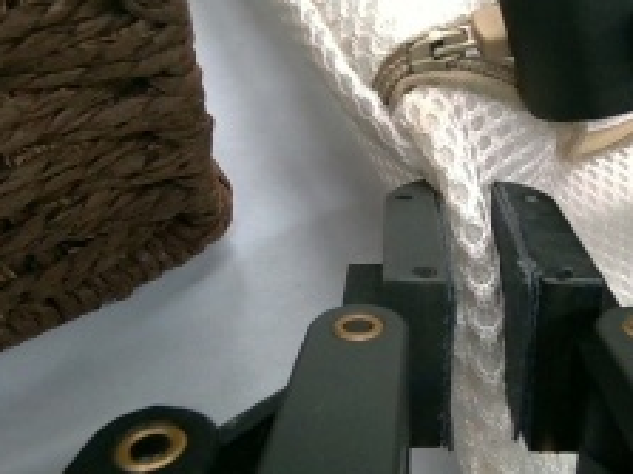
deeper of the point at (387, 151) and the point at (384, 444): the point at (387, 151)
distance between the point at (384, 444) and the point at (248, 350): 2.7 in
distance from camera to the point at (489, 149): 3.7 in
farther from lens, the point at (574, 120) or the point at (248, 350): the point at (248, 350)
